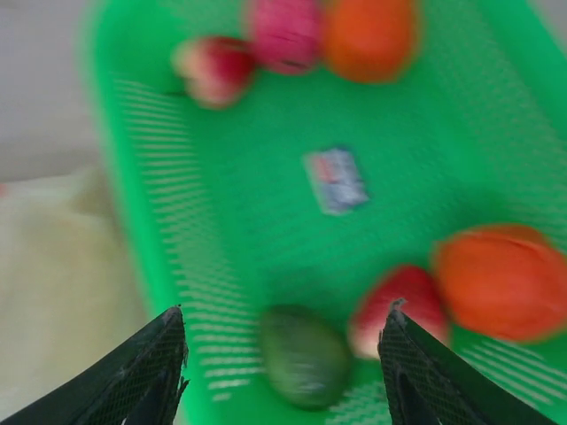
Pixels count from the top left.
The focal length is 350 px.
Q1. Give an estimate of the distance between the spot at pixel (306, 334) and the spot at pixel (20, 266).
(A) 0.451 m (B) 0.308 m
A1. B

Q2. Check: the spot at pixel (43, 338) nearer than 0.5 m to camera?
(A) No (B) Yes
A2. B

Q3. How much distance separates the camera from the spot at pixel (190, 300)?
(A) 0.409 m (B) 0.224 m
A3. B

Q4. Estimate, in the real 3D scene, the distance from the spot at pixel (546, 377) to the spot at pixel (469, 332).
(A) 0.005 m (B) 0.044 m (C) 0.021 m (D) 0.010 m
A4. B

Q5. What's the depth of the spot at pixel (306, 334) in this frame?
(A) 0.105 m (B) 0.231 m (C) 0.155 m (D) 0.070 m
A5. B

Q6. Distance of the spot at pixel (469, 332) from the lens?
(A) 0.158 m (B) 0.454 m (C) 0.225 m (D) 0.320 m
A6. C

